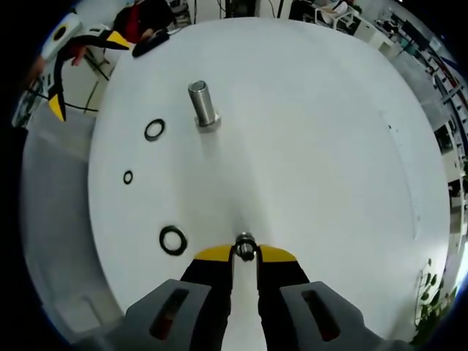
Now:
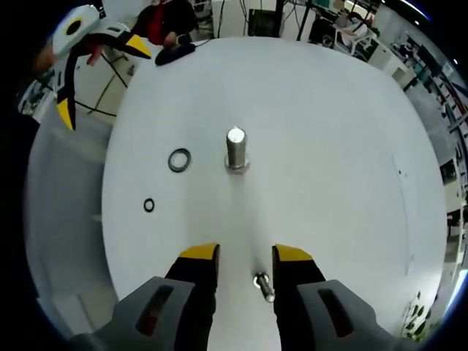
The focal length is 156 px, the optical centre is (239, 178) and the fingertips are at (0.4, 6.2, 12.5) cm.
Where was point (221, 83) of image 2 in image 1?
[195, 60]
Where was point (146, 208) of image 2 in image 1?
[125, 181]
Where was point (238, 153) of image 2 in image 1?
[204, 106]
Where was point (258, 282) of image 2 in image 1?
[242, 247]
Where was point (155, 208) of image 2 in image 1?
[133, 178]
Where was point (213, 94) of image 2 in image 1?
[187, 70]
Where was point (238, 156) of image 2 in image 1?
[205, 110]
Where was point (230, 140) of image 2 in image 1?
[191, 90]
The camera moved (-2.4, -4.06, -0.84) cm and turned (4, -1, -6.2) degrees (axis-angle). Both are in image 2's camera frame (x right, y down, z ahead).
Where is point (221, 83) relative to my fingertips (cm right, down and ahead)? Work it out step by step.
Match in image 1: (195, 60)
Lens distortion: too large to triangulate
Depth ≈ 24.3 cm
Right of the camera ≈ -3.2 cm
Down from the camera ≈ -17.3 cm
From the fingertips = (right, down, depth) - fingertips = (-3.2, -17.3, 24.3) - (0.4, 6.2, 12.5) = (-3.6, -23.5, 11.8) cm
Would the fingertips close on that exact spot? no
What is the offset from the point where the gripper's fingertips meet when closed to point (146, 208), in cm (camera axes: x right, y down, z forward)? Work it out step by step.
Match in image 1: (125, 181)
Lens distortion: too large to triangulate
Depth ≈ 17.7 cm
Right of the camera ≈ -12.3 cm
Down from the camera ≈ 4.0 cm
From the fingertips = (right, down, depth) - fingertips = (-12.3, 4.0, 17.7) - (0.4, 6.2, 12.5) = (-12.7, -2.2, 5.2) cm
Would the fingertips close on that exact spot? no
